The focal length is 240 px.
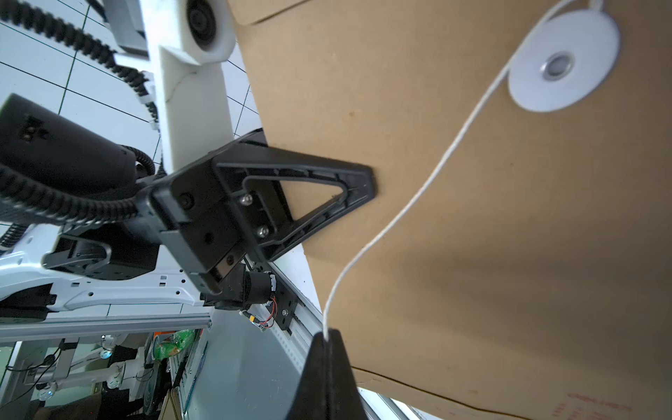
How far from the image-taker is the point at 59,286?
12.40 inches

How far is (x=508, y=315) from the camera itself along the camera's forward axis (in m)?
0.124

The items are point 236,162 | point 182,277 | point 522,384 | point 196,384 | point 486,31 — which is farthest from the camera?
point 196,384

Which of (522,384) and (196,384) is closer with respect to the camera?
(522,384)

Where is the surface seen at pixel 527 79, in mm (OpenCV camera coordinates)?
(65, -39, 76)

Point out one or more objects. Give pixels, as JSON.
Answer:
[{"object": "white string", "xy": [381, 232]}]

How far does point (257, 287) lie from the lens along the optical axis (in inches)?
17.80

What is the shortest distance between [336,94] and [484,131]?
0.195 feet

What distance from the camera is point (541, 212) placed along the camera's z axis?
0.306 ft

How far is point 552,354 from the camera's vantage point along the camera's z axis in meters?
0.121

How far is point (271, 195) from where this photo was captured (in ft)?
0.445

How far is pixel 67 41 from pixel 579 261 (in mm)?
245

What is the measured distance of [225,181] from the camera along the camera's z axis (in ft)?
0.406

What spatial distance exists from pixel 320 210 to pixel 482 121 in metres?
0.083

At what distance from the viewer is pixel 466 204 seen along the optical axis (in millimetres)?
105

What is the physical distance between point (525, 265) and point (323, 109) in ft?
0.369

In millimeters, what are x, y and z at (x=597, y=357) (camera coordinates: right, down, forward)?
(132, 67, 114)

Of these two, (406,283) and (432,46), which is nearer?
(432,46)
